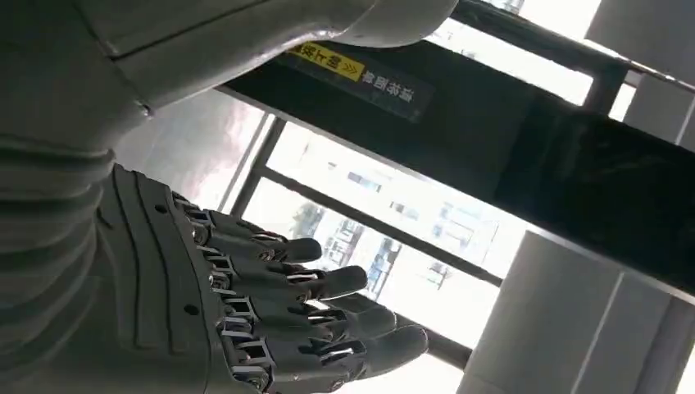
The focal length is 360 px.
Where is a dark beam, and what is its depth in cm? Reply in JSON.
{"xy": [492, 123], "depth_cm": 39.0}
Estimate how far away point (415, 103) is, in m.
0.40
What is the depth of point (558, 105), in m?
0.39
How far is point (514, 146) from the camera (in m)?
0.39
